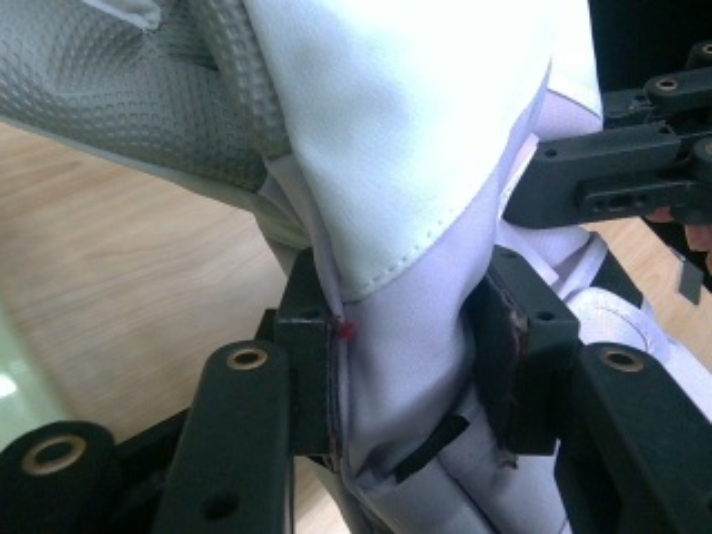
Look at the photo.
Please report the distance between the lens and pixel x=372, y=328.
Close to 7.7 cm.

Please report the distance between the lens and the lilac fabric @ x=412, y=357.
Close to 8.0 cm.

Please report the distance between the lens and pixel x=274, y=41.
Close to 6.2 cm.

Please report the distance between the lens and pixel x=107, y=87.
Close to 7.7 cm.

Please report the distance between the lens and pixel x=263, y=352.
Close to 7.1 cm.

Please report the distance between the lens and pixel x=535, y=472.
Close to 8.0 cm.

